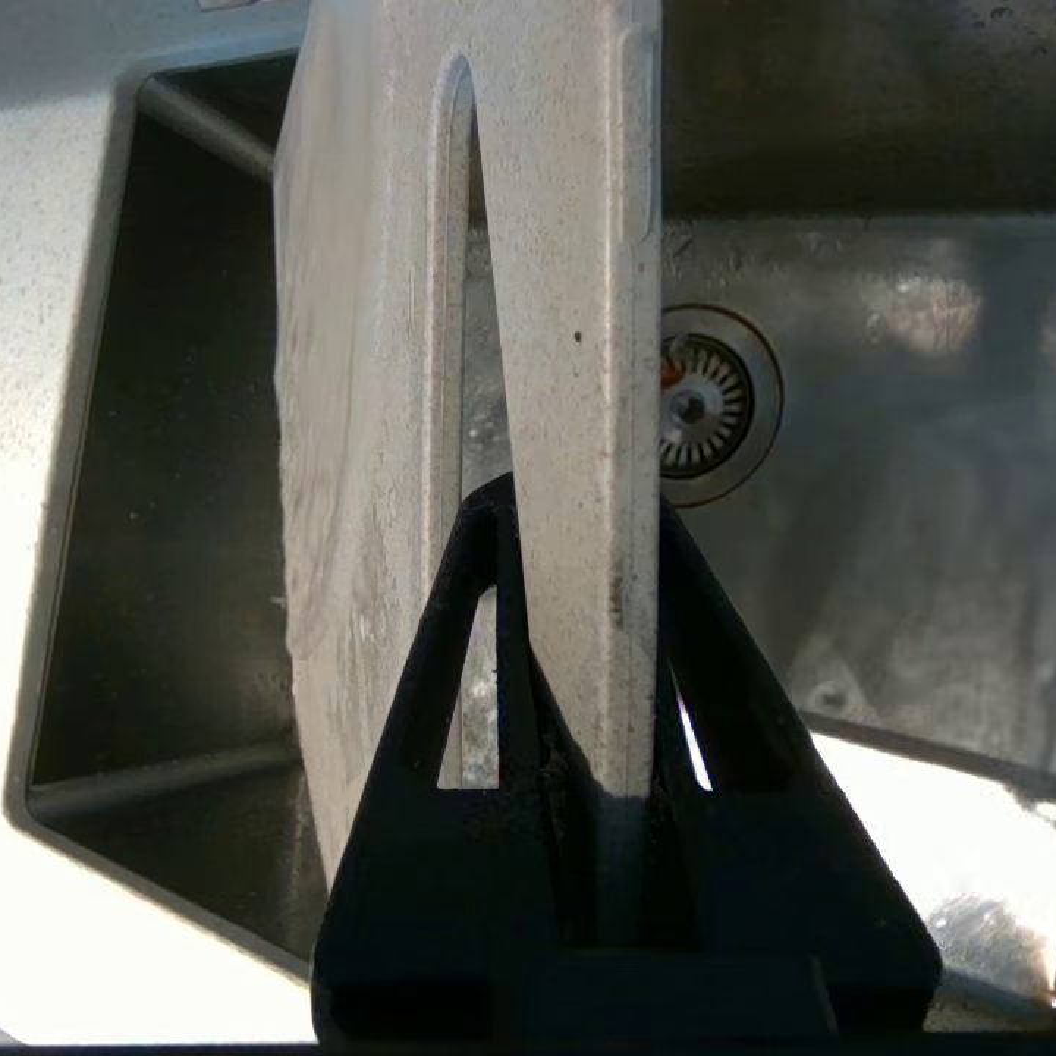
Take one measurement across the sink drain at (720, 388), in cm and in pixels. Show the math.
Physical size ≈ 10.6 cm
Edges: (719, 495), (722, 309)
Size in the image = √((722 - 719)² + (495 - 309)²) = 186 px
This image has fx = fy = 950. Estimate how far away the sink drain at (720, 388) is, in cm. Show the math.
Depth = focal length · physical size / size in the image = 950 · 10.6 / 186 = 54.1 cm
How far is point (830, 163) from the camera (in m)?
0.454
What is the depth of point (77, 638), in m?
0.526
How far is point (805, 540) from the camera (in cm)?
49.9
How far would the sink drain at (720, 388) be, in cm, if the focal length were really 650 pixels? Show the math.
Depth = focal length · physical size / size in the image = 650 · 10.6 / 186 = 37.0 cm
